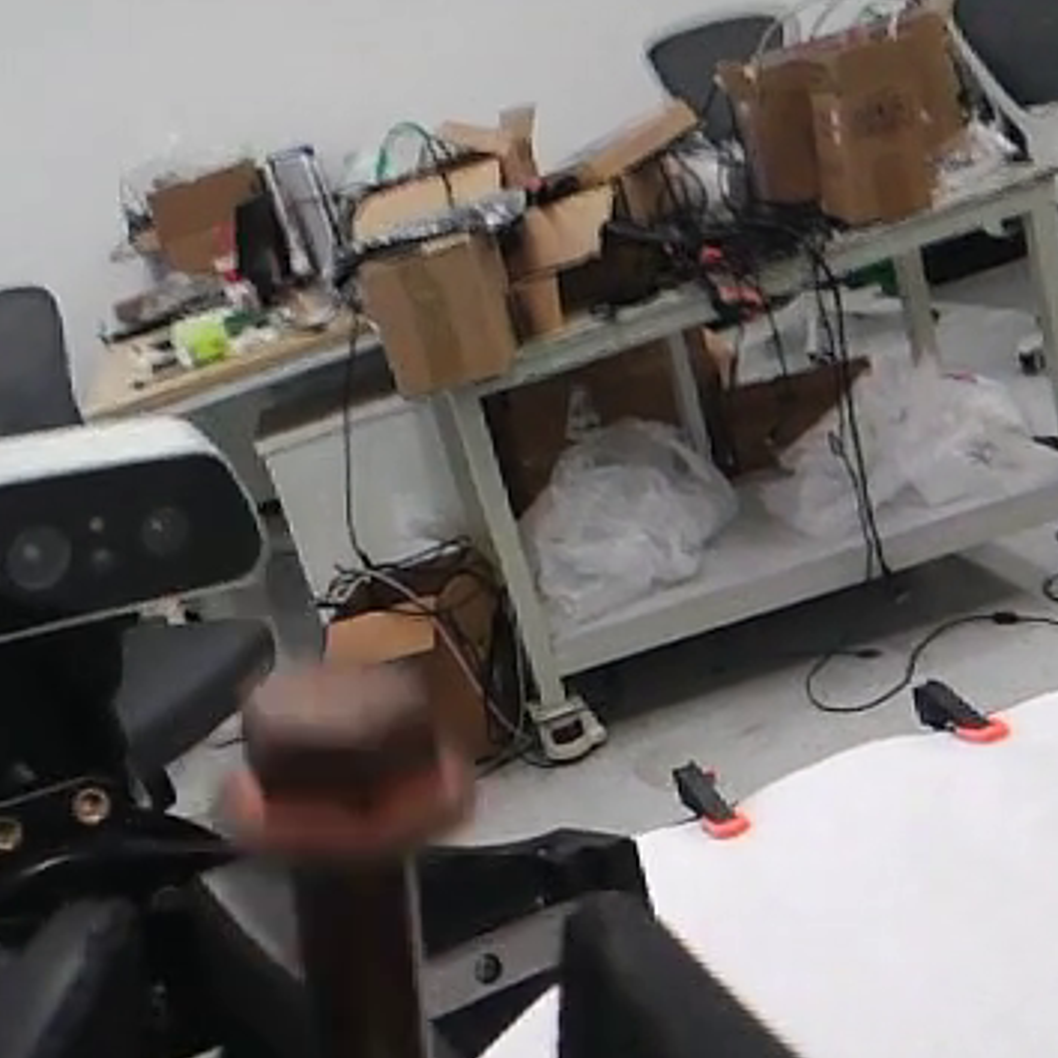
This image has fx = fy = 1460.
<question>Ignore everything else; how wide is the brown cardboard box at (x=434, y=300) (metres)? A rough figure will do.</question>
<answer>0.2 m</answer>
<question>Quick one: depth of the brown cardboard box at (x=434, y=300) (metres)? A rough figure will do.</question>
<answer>2.1 m</answer>
